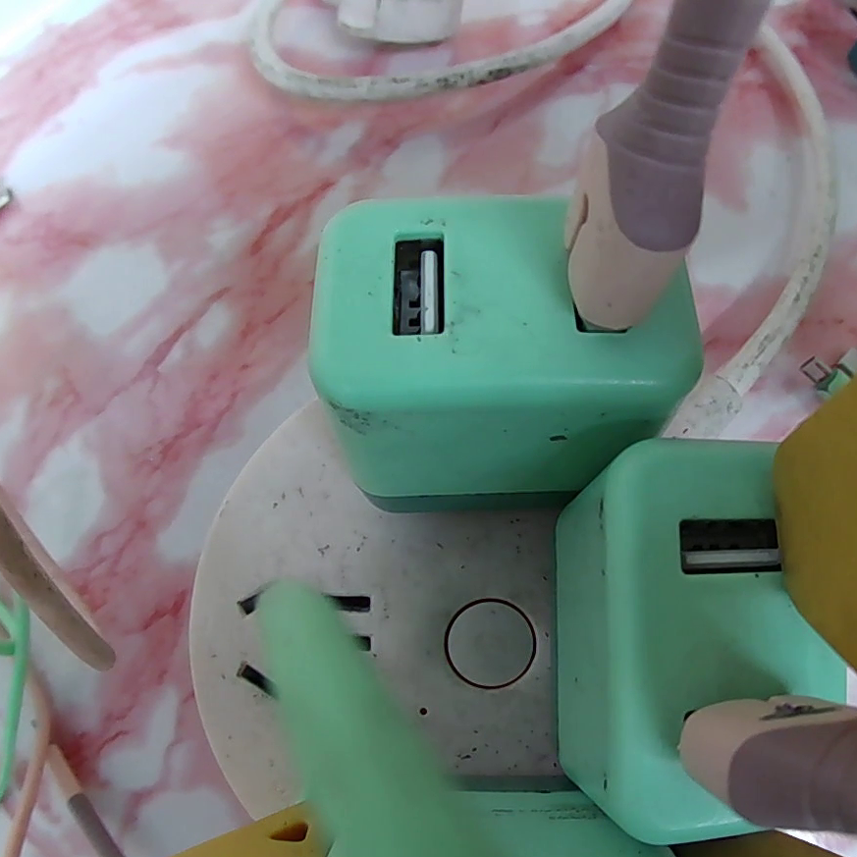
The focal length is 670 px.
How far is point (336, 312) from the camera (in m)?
0.063
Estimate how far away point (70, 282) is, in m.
0.141
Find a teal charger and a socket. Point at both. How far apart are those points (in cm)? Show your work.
Teal charger: at (462, 382), depth: about 6.2 cm
Socket: at (445, 595), depth: about 10.0 cm
Difference across the image: about 2.6 cm
Depth difference = 10.0 - 6.2 = 3.8 cm
Total distance = sqrt(difference across the image^2 + depth difference^2) = sqrt(2.6^2 + 3.8^2) = 4.6 cm
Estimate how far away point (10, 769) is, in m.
0.117
